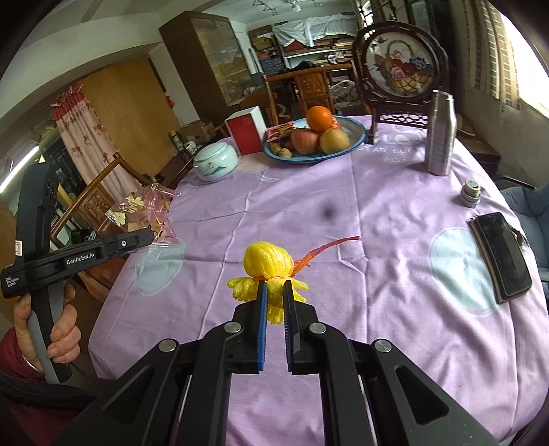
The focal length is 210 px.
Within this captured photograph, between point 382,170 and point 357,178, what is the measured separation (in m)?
0.068

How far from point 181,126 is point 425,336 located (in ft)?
9.534

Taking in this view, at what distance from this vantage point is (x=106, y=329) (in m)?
0.326

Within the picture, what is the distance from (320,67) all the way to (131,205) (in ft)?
3.970

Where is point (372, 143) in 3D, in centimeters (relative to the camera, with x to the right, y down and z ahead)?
(27.2, -25.3, 51.1)

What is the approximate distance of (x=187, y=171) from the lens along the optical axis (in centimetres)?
186.4

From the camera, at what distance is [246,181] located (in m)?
0.548

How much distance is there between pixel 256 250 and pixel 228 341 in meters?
0.073

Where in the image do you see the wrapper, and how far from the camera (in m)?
(144, 209), 0.216 m

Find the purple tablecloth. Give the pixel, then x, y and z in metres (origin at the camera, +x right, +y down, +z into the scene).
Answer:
(377, 213), at (0.183, -0.038, 0.349)

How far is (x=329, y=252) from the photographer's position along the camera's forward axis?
1.072ft

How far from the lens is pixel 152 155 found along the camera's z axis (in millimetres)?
1878

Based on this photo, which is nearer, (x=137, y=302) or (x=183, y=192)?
(x=137, y=302)

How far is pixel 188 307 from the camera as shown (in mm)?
328

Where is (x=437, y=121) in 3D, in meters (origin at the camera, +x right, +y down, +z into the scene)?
(0.334, -0.233, 0.296)

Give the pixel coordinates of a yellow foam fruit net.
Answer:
(268, 262)

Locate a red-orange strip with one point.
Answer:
[329, 246]

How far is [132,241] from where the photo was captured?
17.3cm

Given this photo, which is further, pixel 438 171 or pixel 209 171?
pixel 209 171

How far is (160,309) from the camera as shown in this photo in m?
0.341

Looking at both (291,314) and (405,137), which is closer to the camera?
(291,314)
